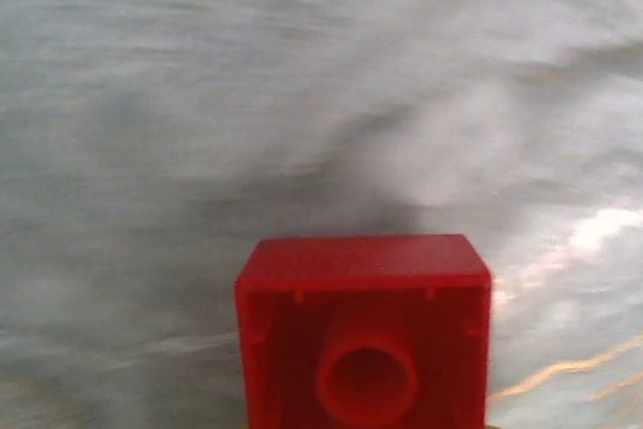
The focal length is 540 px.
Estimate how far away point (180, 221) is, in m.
0.085
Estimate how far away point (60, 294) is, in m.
0.086
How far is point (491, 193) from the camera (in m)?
0.090
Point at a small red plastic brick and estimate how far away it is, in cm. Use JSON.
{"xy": [364, 328], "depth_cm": 7.1}
